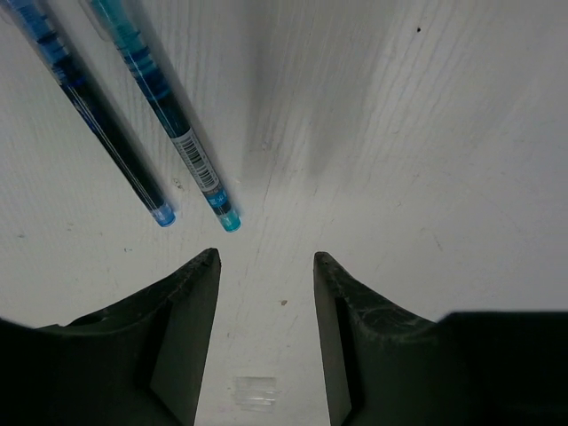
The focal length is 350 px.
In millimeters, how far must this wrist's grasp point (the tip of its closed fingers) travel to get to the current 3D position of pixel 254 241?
50

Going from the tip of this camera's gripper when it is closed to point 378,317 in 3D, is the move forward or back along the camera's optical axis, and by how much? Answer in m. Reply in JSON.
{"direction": "back", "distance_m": 0.074}

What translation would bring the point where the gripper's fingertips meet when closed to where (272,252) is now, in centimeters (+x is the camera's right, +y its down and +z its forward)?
(0.2, 0.4, 5.6)

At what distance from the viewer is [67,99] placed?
5.45 inches

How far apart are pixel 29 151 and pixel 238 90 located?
0.333 ft

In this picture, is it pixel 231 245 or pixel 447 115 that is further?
pixel 231 245

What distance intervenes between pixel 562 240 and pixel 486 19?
14.2cm

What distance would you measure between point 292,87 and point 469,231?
12.8 cm

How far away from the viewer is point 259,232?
19.3cm

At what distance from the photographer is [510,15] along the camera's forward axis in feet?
0.375

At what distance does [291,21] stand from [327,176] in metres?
0.069

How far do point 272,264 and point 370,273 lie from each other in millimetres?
62

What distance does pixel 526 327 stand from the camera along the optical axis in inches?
1.30

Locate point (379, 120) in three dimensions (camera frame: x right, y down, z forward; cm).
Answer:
(4.2, -3.9, 14.3)

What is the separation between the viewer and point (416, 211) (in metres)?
0.179

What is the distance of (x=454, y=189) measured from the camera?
16.8cm

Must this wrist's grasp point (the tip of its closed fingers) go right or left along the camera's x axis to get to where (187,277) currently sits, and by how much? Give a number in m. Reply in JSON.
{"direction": "left", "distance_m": 0.022}

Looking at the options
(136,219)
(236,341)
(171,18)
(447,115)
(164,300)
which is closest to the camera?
(164,300)

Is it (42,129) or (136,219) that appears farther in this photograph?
(136,219)

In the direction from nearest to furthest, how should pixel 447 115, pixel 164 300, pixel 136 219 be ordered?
pixel 164 300, pixel 447 115, pixel 136 219

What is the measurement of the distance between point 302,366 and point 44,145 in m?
0.274

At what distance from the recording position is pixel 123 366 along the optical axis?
0.061 m

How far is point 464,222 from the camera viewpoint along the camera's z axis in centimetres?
18.4

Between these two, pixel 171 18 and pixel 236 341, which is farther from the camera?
pixel 236 341

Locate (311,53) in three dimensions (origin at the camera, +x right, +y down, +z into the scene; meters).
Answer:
(0.012, -0.058, 0.124)

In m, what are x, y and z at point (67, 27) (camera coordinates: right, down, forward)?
(-0.073, -0.065, 0.119)

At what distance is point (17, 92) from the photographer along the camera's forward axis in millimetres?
136
